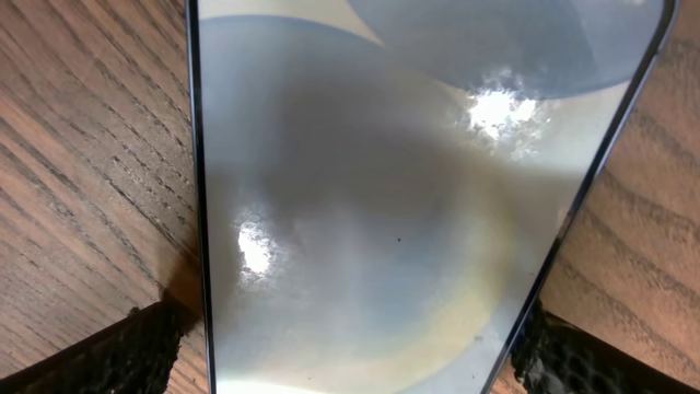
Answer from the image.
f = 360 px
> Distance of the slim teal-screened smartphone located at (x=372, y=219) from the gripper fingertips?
Approximately 0.032 metres.
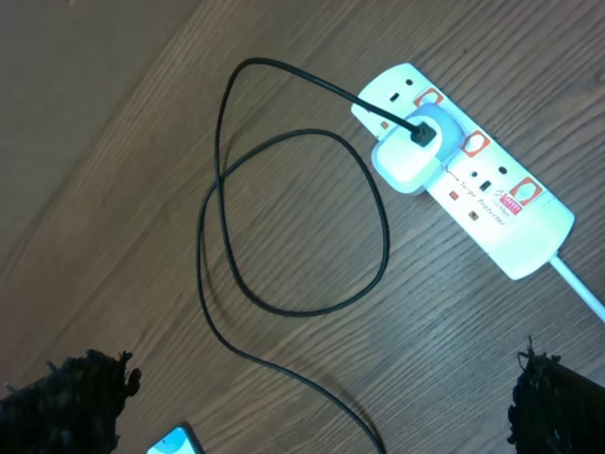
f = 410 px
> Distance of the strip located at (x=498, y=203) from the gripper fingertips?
Approximately 0.263 metres.
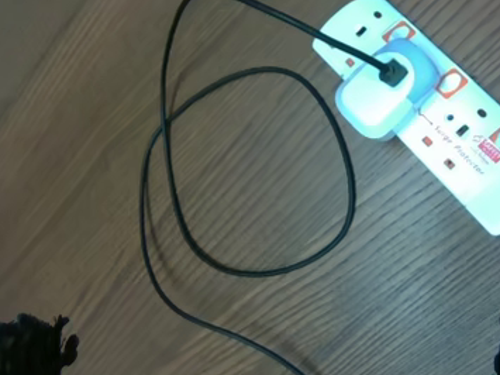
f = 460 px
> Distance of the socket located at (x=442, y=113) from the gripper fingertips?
Approximately 0.269 metres.
